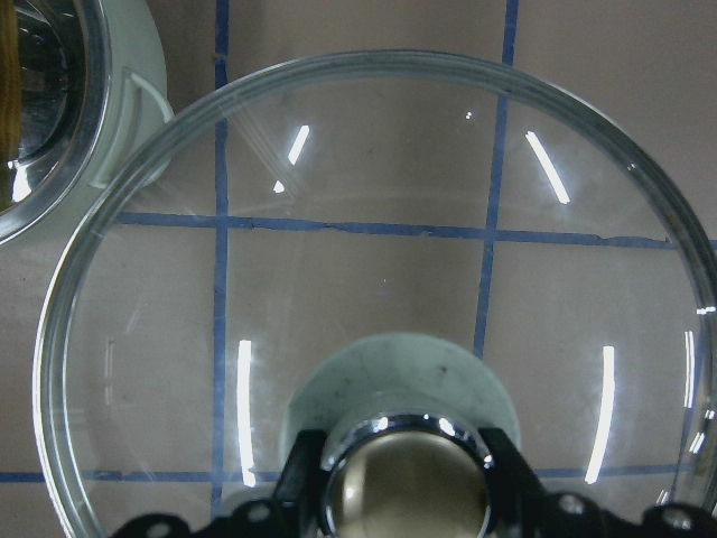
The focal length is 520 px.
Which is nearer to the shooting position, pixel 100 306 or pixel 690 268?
pixel 690 268

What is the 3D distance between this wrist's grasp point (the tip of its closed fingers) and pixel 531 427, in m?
0.394

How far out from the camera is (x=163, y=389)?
1.513ft

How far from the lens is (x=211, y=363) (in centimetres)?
46.2

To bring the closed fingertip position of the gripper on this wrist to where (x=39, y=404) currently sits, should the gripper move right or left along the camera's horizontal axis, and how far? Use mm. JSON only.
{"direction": "left", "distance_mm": 124}

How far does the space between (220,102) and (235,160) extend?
0.254m

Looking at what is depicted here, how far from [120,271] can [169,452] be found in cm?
17.1

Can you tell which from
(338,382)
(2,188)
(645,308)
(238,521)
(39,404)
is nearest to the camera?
(238,521)

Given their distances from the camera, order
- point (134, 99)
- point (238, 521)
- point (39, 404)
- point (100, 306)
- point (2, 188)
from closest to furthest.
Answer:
1. point (238, 521)
2. point (39, 404)
3. point (134, 99)
4. point (2, 188)
5. point (100, 306)

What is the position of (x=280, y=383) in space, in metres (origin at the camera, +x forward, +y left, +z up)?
(0.472, 0.077, -0.108)

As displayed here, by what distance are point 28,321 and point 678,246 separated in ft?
1.561

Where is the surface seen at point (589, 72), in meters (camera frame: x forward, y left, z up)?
(0.450, -0.195, 0.168)

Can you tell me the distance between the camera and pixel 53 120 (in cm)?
38.1

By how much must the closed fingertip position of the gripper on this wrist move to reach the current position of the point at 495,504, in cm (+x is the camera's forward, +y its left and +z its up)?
(-2.4, -2.3, -0.3)

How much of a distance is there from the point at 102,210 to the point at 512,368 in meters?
0.407

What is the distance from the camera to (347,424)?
135mm

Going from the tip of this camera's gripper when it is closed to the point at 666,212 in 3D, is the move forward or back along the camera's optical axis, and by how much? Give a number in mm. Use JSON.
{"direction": "forward", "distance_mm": 31}

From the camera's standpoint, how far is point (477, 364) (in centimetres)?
15.1

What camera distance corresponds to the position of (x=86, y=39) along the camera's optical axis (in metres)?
0.294

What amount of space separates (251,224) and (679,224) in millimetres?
332

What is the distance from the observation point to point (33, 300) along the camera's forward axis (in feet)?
1.432

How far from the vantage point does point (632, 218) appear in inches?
18.66

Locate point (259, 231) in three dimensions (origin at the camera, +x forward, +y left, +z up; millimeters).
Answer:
(446, 91, 29)

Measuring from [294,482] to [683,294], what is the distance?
490 mm

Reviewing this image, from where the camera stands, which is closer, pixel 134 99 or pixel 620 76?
pixel 134 99

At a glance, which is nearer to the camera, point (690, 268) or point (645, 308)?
point (690, 268)

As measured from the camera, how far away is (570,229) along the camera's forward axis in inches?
18.67
